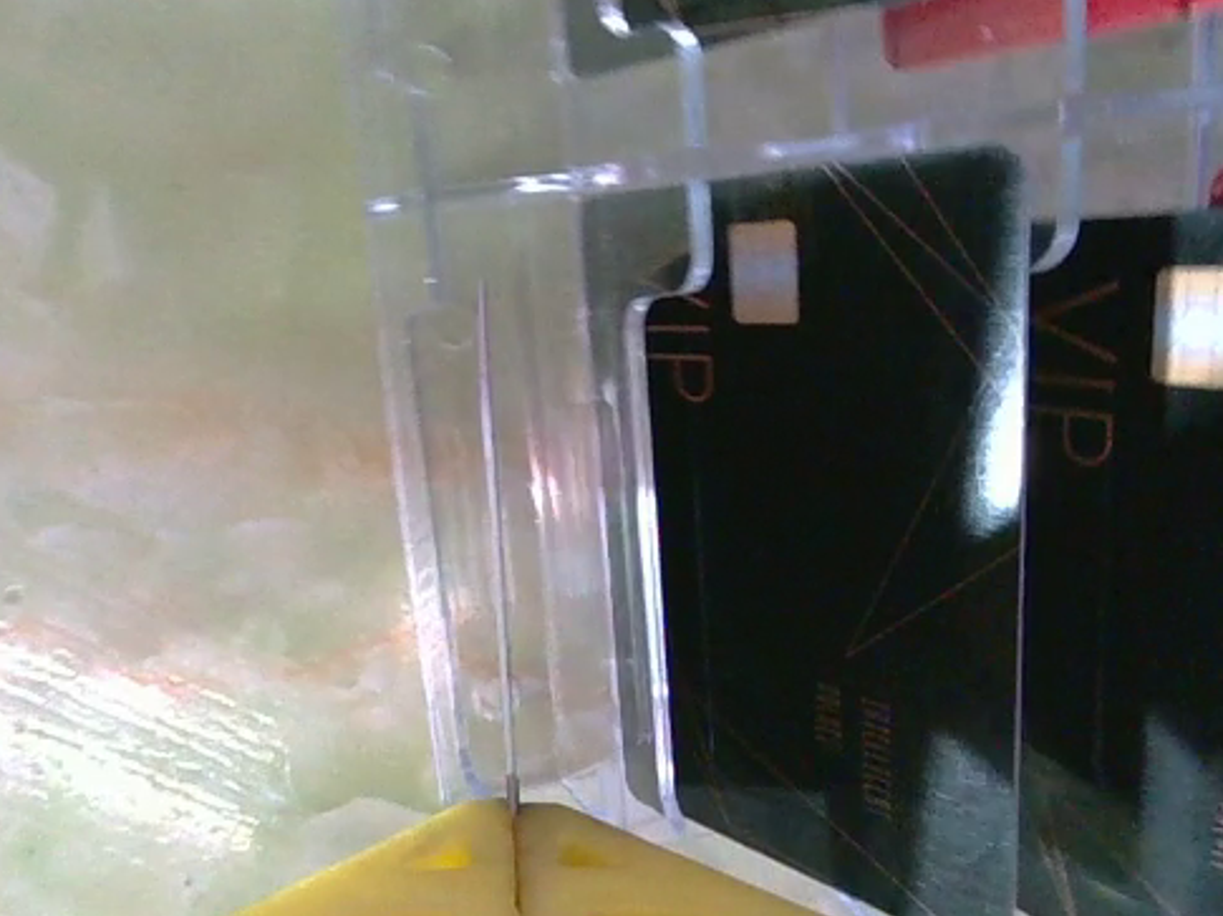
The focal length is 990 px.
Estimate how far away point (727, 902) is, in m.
0.071
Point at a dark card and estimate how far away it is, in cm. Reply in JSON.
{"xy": [835, 389], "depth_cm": 10.7}
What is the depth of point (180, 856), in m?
0.161
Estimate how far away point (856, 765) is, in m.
0.115
